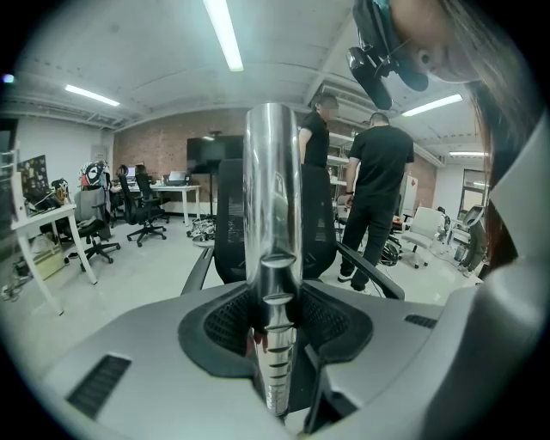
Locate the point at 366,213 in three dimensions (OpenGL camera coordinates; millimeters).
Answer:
(777, 43, -965)

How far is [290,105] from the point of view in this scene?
7.974ft

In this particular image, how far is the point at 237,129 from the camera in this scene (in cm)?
260.1

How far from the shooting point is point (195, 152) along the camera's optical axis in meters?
2.255

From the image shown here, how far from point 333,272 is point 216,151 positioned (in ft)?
9.166

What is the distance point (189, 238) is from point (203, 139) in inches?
75.60

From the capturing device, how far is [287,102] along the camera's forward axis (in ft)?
8.005

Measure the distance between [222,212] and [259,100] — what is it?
10.878 ft

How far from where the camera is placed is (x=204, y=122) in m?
2.497

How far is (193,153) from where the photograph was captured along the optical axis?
2256 mm

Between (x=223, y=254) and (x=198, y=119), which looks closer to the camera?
(x=223, y=254)

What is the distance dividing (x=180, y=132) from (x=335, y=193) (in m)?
4.136

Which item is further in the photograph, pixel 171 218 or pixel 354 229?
pixel 171 218

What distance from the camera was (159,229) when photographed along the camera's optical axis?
203.8 cm

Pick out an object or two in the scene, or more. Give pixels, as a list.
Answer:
- chrome vacuum wand (273,215)

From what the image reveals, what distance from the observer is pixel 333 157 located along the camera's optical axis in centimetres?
219.4

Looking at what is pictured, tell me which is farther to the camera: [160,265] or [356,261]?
[160,265]

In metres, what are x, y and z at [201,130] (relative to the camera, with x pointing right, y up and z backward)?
(-1.725, 2.115, -2.538)
